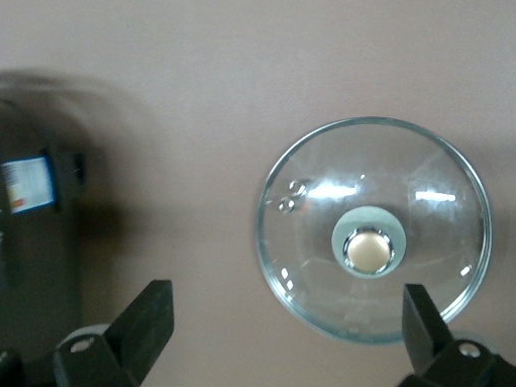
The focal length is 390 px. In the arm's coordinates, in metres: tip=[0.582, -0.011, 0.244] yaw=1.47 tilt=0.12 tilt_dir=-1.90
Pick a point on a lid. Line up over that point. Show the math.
Lid: at (371, 228)
Spot straight below the gripper: (332, 201)
Gap right in the image ≈ 0.039 m
Gap up in the image ≈ -0.015 m
Image right, in the arm's axes = (cos(yaw), sin(yaw)) = (cos(1.47), sin(1.47)) = (0.101, 0.995)
Image up, in the arm's axes = (-sin(yaw), cos(yaw)) = (-0.995, 0.101)
Move = gap right · image right + gap up · image up = 0.039 · (0.101, 0.995) + (-0.015) · (-0.995, 0.101) = (0.019, 0.037) m
Target = tip + move = (0.582, -0.011) + (0.019, 0.037) = (0.601, 0.026) m
Distance to move = √(0.019² + 0.037²) = 0.042 m
Already lined up (within 0.02 m)? 0.042 ≥ 0.02, so no
